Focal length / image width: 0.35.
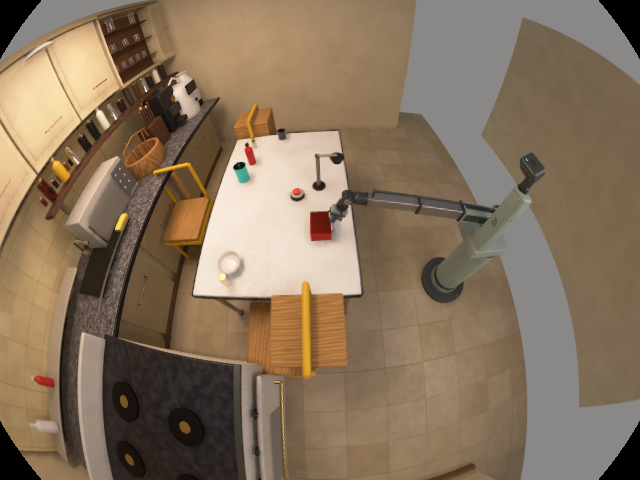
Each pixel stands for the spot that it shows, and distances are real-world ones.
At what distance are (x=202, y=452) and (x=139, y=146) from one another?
8.795 ft

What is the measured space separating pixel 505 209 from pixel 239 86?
3.435 metres

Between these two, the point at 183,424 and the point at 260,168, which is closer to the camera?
the point at 183,424

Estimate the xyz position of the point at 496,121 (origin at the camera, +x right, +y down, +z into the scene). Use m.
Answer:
(3.352, -2.251, 2.830)

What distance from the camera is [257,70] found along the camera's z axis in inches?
93.37

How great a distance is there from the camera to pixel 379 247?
2.191 meters

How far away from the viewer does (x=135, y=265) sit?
4.623ft

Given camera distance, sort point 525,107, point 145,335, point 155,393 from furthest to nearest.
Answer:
point 525,107 > point 145,335 > point 155,393

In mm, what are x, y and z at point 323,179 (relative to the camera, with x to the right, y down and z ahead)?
(27, -470, 1678)

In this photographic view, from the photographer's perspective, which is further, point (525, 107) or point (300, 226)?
point (525, 107)

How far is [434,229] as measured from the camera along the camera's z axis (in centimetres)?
227.6

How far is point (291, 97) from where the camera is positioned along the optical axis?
280.9cm

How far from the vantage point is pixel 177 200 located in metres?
2.078

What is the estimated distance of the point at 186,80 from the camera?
198.5 cm

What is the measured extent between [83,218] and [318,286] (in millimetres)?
1814

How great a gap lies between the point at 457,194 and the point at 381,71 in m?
2.034

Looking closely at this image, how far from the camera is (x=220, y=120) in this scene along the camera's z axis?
3.011 metres

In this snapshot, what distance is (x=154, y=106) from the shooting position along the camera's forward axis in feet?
5.482

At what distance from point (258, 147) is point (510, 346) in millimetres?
3304

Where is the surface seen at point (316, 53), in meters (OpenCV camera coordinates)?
(-0.047, -2.483, 2.218)

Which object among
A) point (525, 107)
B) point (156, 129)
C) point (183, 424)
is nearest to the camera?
point (183, 424)

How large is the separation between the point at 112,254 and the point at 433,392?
2855 mm
